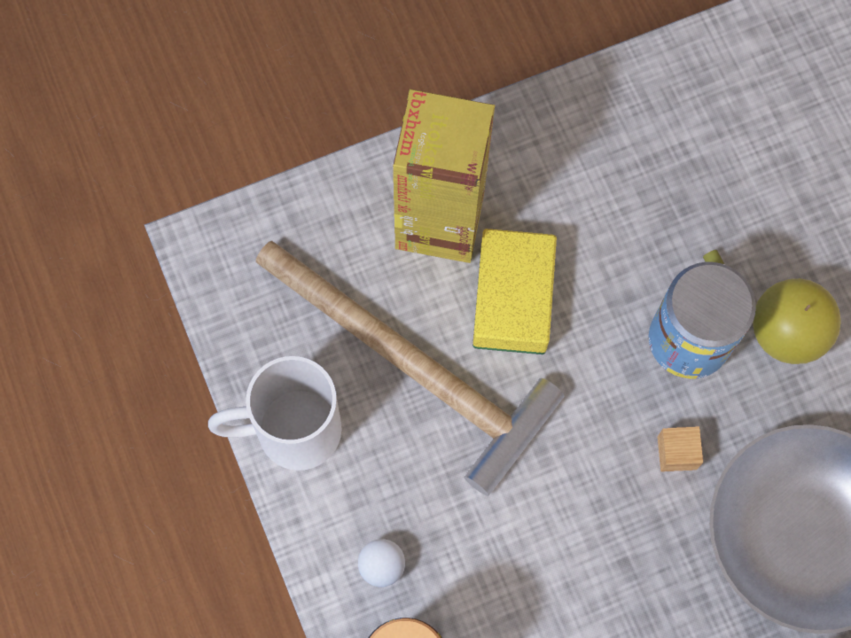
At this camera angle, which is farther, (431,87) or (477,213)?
(431,87)

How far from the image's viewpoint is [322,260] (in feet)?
4.657

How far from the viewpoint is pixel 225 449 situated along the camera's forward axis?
2126mm

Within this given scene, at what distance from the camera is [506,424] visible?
1351 millimetres

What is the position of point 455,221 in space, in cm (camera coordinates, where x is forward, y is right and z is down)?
(132.7, 2.5, -8.2)

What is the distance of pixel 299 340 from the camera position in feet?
4.584

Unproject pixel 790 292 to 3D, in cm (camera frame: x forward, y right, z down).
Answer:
(134.7, 31.3, -2.2)

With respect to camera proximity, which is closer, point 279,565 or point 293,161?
point 279,565

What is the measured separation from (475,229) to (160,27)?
42.71 inches

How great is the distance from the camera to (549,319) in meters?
1.364

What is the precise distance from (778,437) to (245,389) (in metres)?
0.464

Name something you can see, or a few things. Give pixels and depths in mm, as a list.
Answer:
- box (441,175): 1234 mm
- block (680,449): 1340 mm

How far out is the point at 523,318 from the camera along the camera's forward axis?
1364 mm

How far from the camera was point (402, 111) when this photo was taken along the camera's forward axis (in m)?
2.274

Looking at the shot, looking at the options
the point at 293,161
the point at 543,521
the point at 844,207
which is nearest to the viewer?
the point at 543,521

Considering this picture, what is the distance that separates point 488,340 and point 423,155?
0.205m

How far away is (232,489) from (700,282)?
979 millimetres

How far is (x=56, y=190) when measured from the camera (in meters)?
2.233
